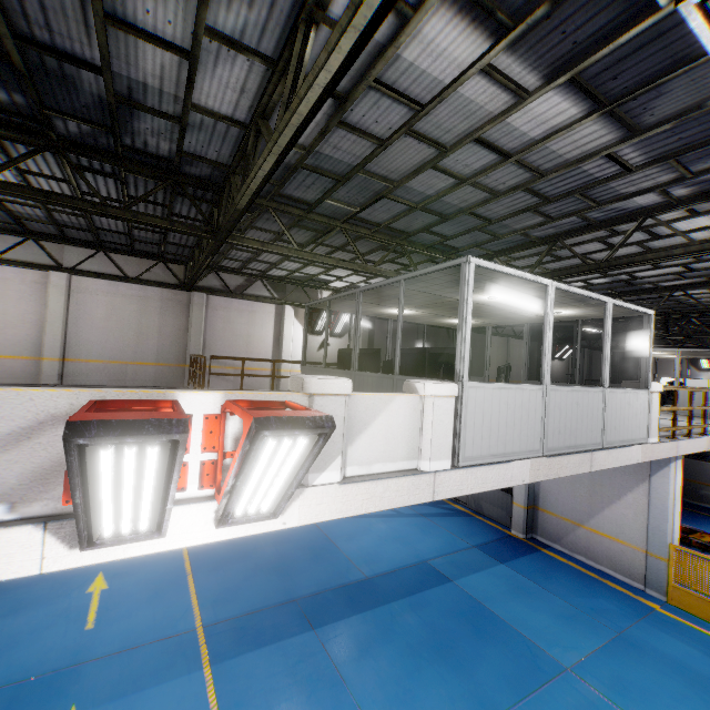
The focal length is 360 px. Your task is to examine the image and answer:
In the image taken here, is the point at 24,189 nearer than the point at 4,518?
No

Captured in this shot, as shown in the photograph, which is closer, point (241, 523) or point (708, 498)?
point (241, 523)

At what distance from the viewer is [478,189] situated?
6922mm

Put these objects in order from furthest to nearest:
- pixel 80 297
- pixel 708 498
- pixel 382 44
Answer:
pixel 708 498 → pixel 80 297 → pixel 382 44

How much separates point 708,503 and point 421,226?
19101 millimetres

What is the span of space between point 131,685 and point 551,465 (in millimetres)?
7951

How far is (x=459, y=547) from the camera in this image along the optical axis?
1118 centimetres

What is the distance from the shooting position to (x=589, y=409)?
674 centimetres

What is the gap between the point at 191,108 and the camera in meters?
5.16

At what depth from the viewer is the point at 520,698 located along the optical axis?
6109 mm

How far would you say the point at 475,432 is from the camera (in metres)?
5.16

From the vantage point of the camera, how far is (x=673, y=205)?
7008mm

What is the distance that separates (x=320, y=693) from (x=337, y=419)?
5321 mm

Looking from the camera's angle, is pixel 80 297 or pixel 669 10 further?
pixel 80 297

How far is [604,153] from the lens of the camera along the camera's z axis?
559cm

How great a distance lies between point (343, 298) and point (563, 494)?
376 inches

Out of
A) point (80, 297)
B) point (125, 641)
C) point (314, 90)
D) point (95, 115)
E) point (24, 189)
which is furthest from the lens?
point (80, 297)

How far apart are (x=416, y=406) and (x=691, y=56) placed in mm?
4988

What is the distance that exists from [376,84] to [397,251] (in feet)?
22.2

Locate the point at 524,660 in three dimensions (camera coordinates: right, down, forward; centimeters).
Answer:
(330, 596, 692)

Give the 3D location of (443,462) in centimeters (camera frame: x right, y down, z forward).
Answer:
(119, 145, 480)

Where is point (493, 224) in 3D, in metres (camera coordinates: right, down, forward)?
(3.32, -3.13, 8.53)

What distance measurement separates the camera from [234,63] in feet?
14.5
